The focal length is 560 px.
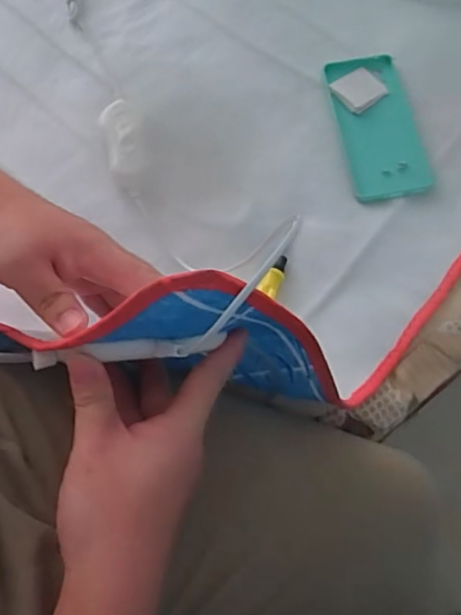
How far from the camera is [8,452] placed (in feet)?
1.10

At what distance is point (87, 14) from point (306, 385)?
0.47m

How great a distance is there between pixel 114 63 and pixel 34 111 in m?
0.10

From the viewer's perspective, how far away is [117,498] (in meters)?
0.28

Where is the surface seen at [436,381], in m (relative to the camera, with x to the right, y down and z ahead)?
(0.166, 0.058, 0.478)

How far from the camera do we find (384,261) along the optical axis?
0.51 metres

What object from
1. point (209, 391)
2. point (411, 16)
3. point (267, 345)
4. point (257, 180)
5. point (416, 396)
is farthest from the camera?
point (411, 16)

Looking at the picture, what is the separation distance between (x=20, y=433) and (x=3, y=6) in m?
0.49

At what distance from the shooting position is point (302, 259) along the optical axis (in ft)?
1.68

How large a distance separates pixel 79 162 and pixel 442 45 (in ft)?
1.32

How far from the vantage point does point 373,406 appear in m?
0.46

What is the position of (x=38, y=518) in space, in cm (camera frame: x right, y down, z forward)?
(-10.8, 11.6, 31.8)

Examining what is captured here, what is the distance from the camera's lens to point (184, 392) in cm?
32.1

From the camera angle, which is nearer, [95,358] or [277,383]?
[95,358]

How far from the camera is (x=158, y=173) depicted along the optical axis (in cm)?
51.0

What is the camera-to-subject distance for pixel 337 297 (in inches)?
19.64

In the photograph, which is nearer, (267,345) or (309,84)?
(267,345)

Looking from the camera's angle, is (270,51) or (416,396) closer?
(416,396)

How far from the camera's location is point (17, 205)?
319 millimetres

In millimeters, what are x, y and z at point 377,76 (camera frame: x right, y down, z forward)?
(154, -242, 574)

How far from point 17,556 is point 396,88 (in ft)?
1.75

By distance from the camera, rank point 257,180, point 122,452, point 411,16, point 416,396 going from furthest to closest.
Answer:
point 411,16
point 257,180
point 416,396
point 122,452

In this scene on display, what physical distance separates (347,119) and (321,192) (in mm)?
94
